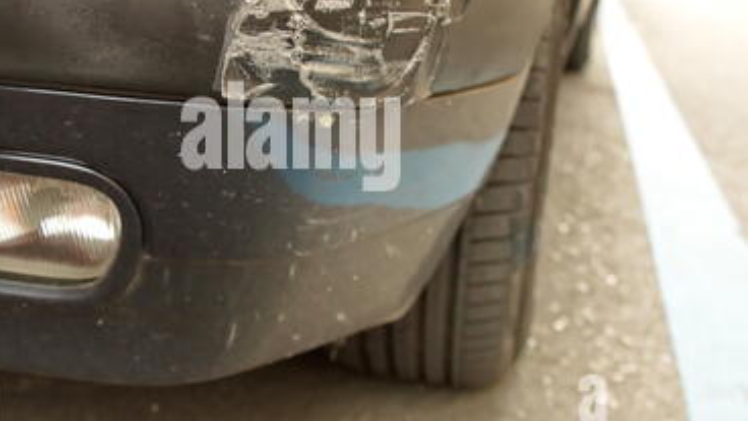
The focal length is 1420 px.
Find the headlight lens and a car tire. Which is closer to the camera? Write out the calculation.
Headlight lens: at (7, 224), depth ≈ 112.5 cm
Car tire: at (476, 269), depth ≈ 140.1 cm
Compare the depths: 112.5 < 140.1
Closer to the camera: headlight lens
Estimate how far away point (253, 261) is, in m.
1.103
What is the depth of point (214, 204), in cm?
108.7
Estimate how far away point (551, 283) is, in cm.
182.2
